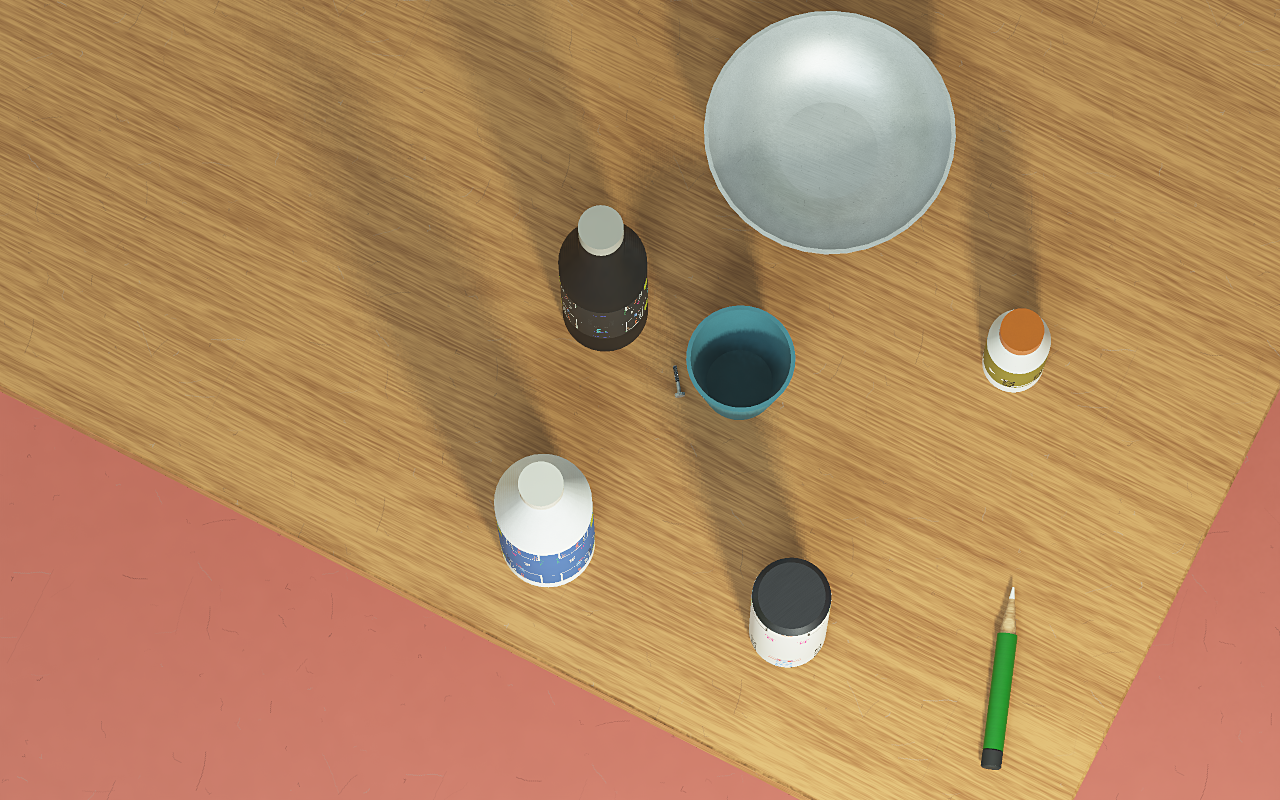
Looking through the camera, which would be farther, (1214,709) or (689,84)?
(1214,709)

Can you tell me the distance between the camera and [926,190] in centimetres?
357.1

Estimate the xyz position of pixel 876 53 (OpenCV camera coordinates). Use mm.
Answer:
(166, -243, 3598)

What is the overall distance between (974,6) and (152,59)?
583mm

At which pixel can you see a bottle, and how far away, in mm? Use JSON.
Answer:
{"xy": [545, 520], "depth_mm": 3387}

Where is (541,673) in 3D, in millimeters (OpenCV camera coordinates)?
(-80, 223, 4189)

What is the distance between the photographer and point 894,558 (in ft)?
11.637

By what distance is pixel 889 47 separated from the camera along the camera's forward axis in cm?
359.0

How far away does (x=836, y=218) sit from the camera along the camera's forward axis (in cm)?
359.2

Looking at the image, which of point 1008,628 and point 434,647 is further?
point 434,647

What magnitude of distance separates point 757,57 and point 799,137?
0.213 ft

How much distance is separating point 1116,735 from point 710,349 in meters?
0.775

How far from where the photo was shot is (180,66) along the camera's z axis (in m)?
3.627

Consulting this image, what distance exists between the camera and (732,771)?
13.682 feet

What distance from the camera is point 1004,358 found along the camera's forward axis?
350.0 centimetres

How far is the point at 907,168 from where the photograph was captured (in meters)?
3.595

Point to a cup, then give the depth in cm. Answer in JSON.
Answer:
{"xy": [740, 361], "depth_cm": 357.4}

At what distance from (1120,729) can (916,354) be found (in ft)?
2.289

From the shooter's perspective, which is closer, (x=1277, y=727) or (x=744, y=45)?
(x=744, y=45)
